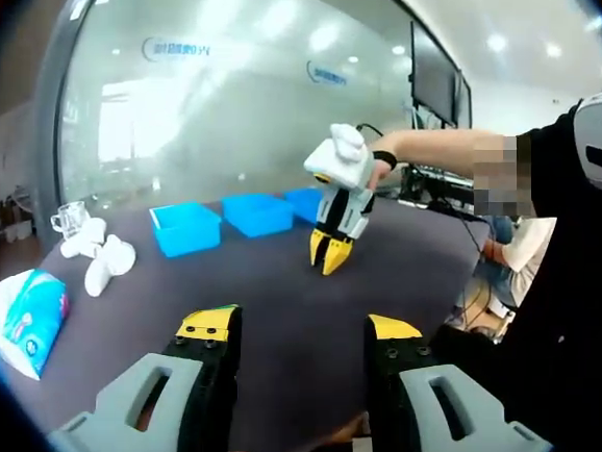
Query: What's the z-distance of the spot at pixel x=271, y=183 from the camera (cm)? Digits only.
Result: 83.6
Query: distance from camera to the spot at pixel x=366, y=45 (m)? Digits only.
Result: 0.875
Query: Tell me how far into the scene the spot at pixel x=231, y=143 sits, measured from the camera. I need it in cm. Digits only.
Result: 68.7
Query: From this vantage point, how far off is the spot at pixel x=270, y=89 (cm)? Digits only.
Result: 69.4
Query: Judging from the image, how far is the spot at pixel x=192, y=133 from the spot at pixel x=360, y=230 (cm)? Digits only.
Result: 59.9
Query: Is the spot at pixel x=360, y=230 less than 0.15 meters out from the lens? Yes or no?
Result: no
